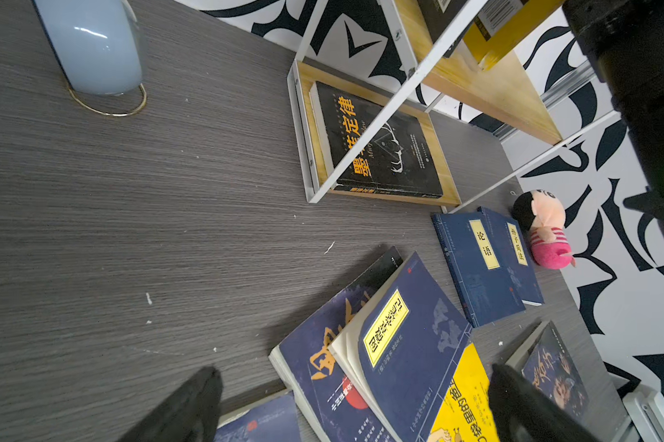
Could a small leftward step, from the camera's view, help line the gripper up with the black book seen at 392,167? No.
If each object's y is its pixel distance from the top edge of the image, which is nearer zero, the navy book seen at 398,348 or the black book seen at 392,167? The black book.
